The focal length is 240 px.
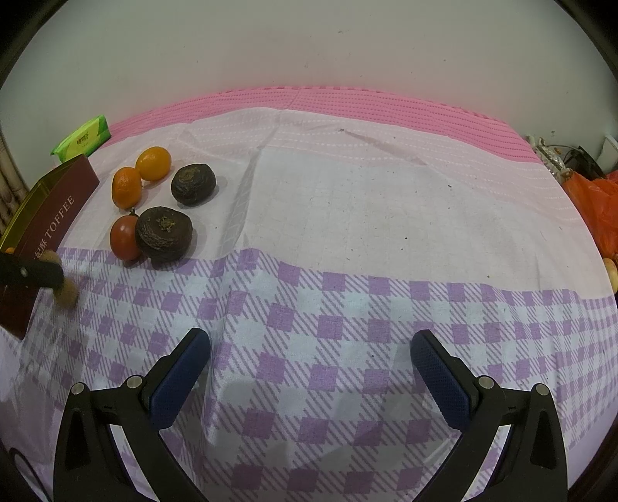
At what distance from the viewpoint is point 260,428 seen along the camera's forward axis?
0.08 meters

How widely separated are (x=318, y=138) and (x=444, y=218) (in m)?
0.14

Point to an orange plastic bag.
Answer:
(595,208)

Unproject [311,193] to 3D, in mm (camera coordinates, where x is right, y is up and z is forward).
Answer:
(1, 50, 169)

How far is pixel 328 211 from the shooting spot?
0.16m

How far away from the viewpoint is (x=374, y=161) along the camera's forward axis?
0.20 m

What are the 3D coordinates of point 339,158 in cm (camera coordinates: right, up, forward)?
(2.7, 9.3, 19.7)

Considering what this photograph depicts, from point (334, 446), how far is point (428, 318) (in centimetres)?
8.2

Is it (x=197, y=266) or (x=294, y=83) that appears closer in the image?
(x=197, y=266)

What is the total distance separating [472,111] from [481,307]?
1.480 ft

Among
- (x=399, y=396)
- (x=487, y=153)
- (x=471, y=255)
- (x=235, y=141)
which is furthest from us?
(x=487, y=153)

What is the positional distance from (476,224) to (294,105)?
28.5cm

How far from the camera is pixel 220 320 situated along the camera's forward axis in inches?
4.23

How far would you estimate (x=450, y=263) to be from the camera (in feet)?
0.45

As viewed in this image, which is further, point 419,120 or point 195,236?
point 419,120

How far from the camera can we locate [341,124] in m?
0.23

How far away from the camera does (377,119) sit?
0.27m

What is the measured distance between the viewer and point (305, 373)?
0.10m
